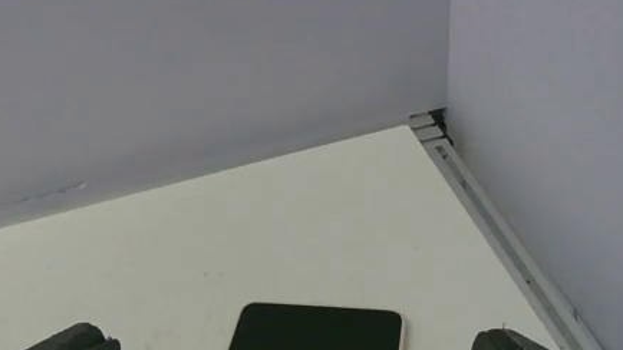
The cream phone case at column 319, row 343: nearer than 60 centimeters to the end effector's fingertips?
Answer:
yes
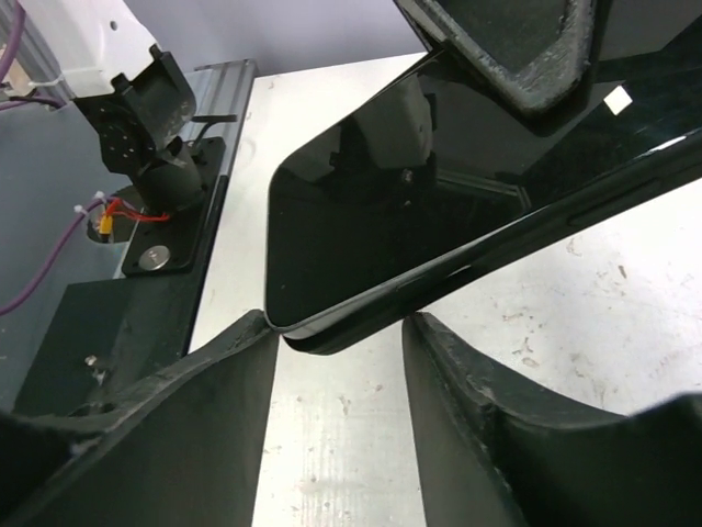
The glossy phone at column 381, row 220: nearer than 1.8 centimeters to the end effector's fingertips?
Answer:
no
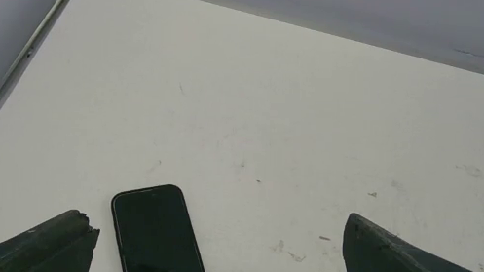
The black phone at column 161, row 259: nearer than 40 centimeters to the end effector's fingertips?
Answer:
yes
